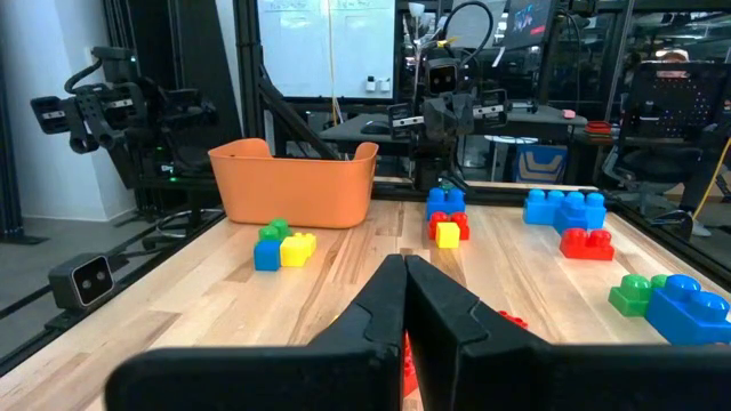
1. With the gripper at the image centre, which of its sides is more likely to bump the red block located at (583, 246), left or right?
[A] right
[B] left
A
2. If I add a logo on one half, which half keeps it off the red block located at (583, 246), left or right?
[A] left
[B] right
A
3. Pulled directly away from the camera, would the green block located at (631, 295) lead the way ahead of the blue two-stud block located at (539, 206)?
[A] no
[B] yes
A
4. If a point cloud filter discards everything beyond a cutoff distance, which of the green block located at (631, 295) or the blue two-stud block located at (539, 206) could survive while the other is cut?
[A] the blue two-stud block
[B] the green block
B
